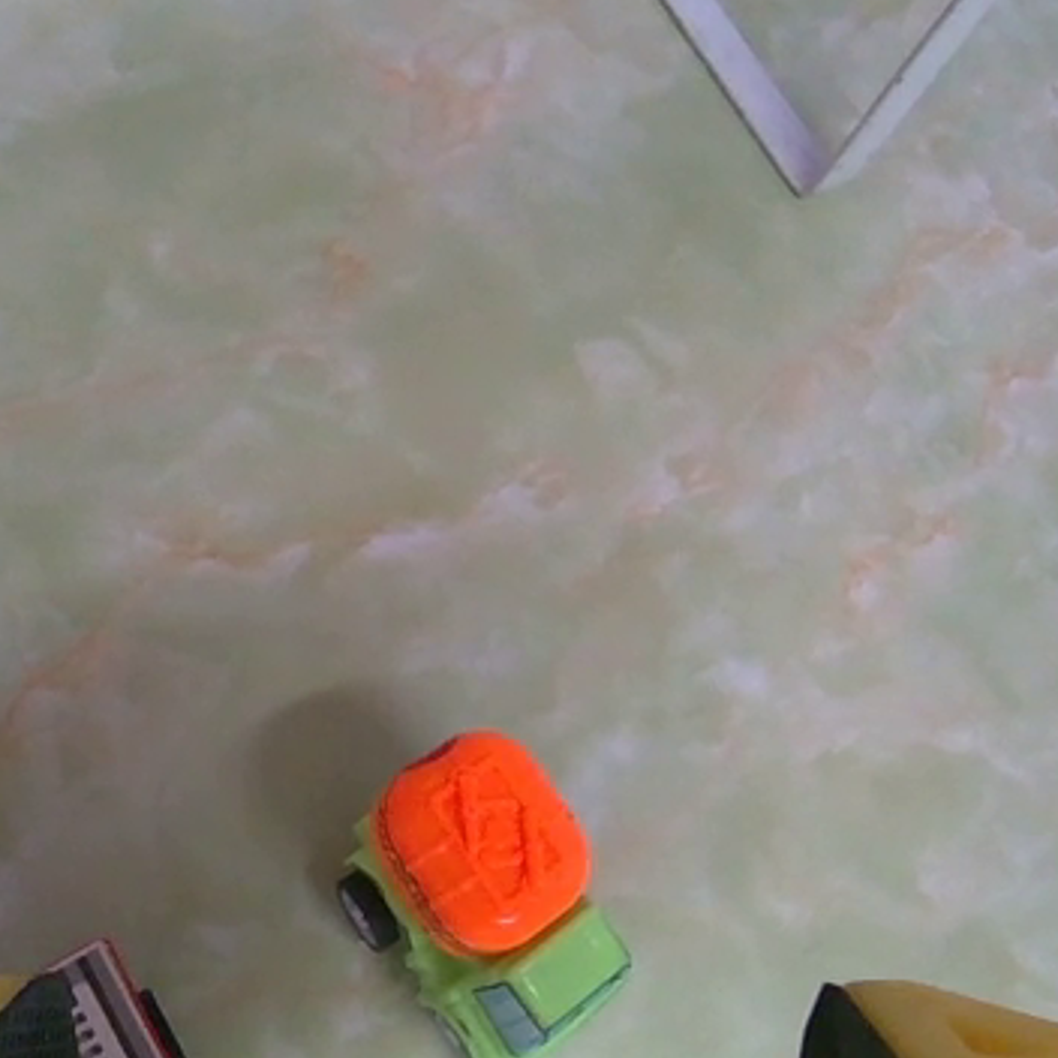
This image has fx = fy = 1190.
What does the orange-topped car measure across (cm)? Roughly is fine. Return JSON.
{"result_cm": 4}
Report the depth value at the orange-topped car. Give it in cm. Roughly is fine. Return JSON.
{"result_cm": 16}
